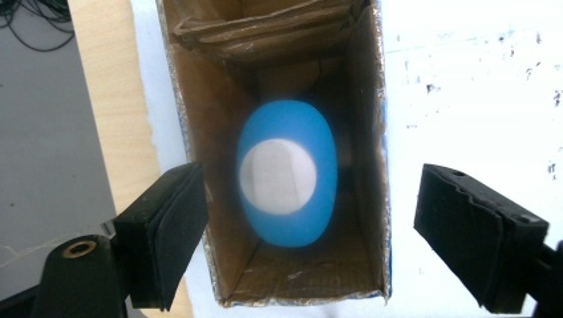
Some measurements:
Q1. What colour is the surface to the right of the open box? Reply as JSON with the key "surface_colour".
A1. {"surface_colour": "white"}

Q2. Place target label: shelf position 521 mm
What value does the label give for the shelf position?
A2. 521 mm

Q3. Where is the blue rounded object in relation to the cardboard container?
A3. The blue rounded object is inside the cardboard container.

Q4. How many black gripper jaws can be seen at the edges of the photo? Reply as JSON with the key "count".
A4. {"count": 2}

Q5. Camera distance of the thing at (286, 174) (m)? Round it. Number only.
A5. 0.11

